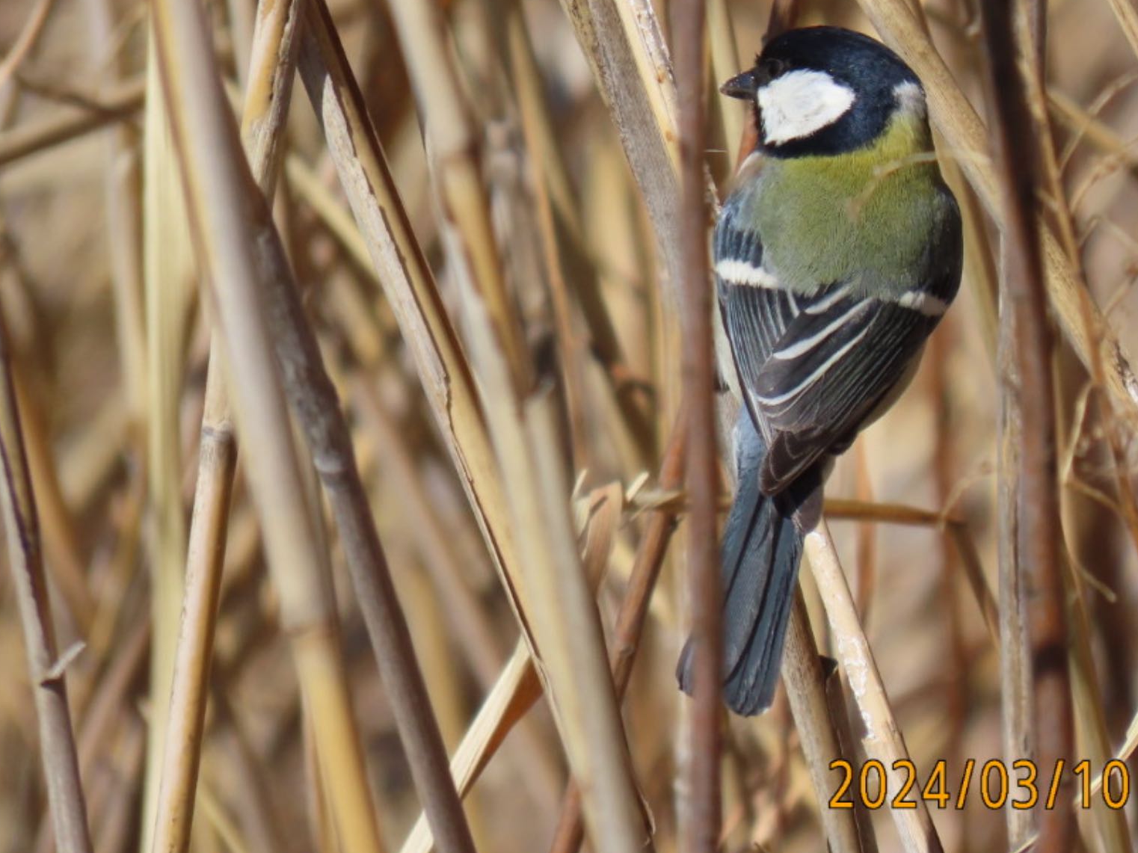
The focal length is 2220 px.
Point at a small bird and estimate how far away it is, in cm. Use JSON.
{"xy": [816, 307], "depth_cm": 48.0}
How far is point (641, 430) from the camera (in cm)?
50.7
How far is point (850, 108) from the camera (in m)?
0.509
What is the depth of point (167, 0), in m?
0.284
